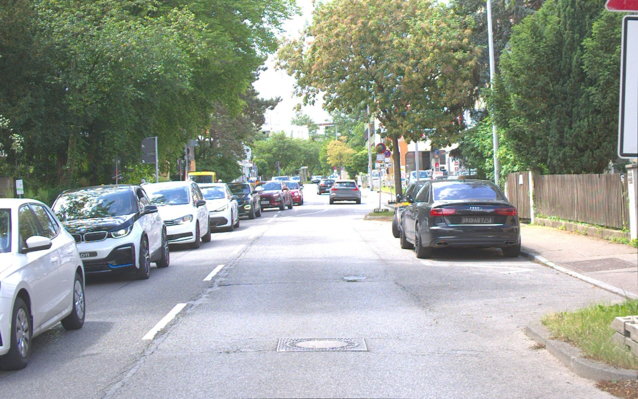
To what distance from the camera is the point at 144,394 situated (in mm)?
8355

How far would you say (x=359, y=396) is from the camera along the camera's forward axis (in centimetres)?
798

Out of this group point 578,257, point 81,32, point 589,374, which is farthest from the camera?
point 81,32

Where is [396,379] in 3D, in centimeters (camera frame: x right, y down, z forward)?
(61, 139, 861)

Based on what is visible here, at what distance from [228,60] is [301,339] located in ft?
130

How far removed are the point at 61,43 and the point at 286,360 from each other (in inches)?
1230

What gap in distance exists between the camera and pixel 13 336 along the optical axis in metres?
9.19

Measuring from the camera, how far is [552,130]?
1151 inches

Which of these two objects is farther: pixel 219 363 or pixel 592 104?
pixel 592 104

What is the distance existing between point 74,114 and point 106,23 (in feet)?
11.3

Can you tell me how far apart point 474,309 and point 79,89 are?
32330 mm

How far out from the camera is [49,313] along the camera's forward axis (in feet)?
33.7

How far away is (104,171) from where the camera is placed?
173 ft

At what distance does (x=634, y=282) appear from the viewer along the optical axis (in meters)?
15.9

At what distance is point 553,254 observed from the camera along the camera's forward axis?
2082 centimetres

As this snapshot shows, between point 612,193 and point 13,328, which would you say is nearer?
point 13,328

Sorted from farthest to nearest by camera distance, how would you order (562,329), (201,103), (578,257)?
(201,103) > (578,257) > (562,329)

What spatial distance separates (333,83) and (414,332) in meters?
32.1

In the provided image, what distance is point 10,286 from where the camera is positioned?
935 cm

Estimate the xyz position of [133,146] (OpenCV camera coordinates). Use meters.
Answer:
(-8.30, -2.20, 51.58)

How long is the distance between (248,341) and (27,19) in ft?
94.8

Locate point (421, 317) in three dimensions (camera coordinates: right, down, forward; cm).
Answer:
(114, 132, 1238)

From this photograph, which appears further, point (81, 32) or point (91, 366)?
point (81, 32)
